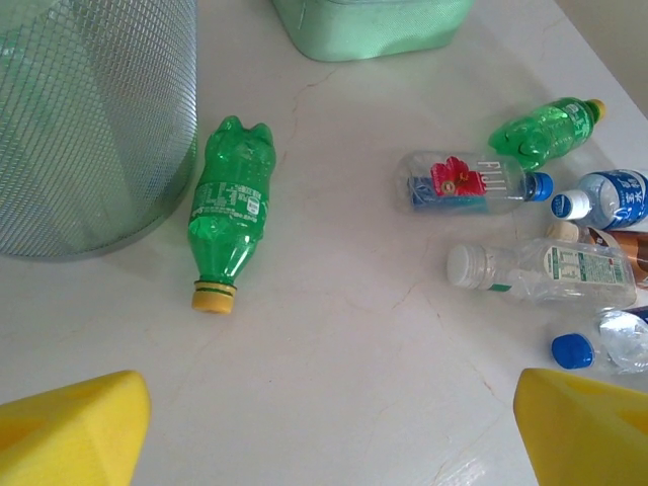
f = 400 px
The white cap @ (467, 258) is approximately 3.6 cm in width.
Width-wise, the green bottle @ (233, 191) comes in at 5.6 cm.
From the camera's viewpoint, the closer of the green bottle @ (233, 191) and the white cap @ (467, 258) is the green bottle.
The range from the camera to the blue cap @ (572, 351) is 35.3 cm.
